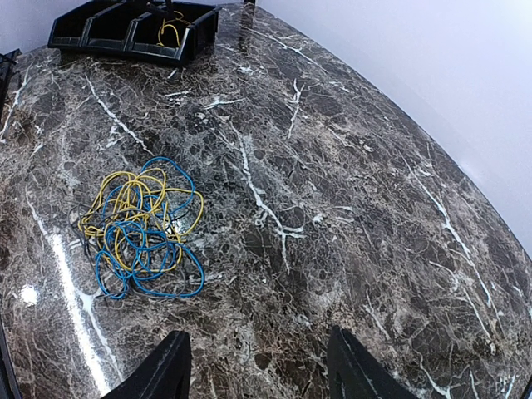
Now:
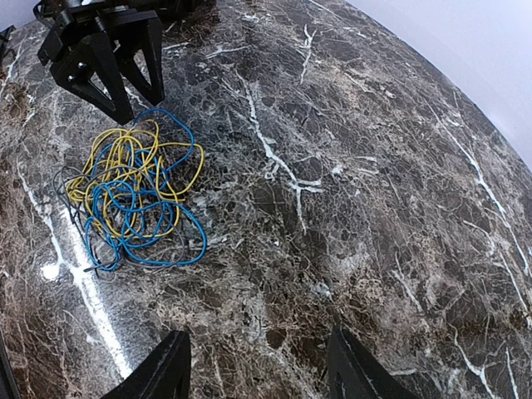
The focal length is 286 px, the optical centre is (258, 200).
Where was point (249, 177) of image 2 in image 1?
[242, 223]
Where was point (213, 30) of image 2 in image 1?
[211, 80]
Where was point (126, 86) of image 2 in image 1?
[131, 130]
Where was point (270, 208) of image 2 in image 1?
[259, 250]
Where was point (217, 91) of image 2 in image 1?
[214, 142]
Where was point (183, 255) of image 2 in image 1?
[184, 289]
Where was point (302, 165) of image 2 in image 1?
[288, 213]
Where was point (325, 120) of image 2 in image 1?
[308, 173]
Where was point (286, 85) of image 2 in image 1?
[275, 139]
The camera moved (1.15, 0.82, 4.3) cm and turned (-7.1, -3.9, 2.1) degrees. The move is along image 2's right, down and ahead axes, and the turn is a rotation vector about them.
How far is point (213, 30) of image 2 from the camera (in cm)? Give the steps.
Same point in image 1: (211, 80)
Lens distortion: too large to triangulate
Estimated depth ≈ 38.9 cm
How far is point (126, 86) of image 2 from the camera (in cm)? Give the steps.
Same point in image 1: (131, 130)
Lens distortion: too large to triangulate
Estimated depth ≈ 31.9 cm
